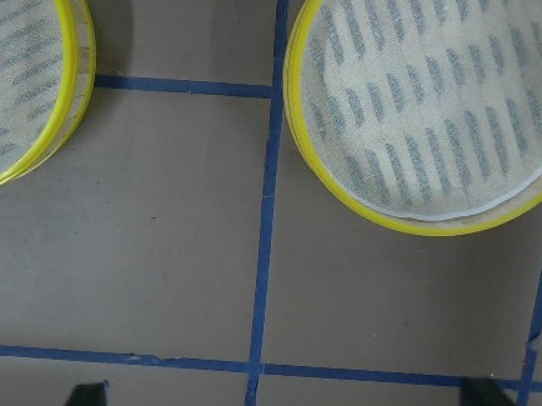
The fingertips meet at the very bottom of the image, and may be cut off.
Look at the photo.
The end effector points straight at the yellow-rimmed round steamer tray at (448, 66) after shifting 14.7 centimeters right and 11.5 centimeters up.
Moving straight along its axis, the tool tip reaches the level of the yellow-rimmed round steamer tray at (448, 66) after 29.2 centimeters.
